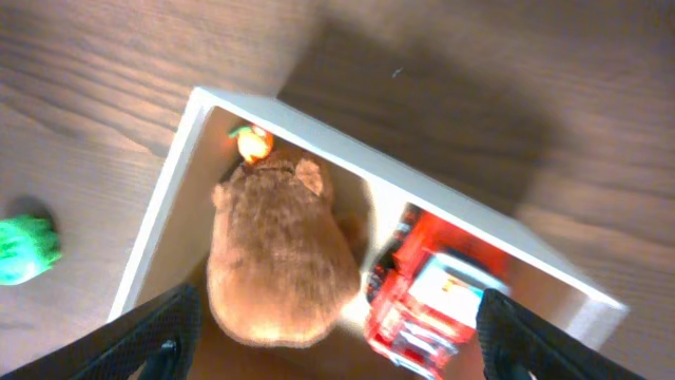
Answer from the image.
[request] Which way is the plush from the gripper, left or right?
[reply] left
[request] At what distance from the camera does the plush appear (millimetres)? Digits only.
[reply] 182
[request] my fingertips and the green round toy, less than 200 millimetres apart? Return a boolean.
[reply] false
